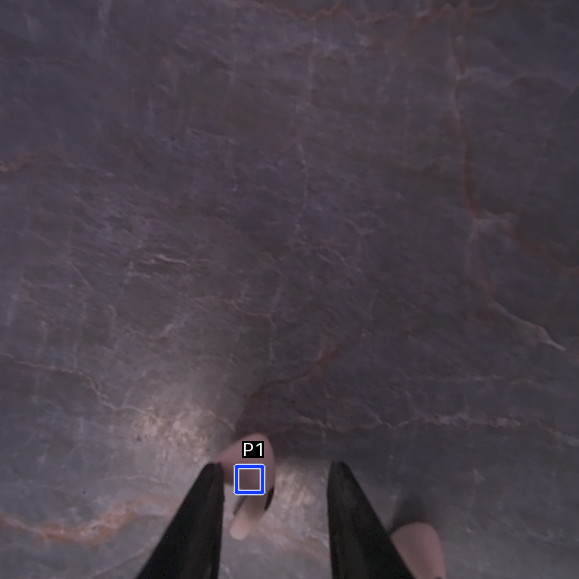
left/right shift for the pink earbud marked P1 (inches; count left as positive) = 0.3
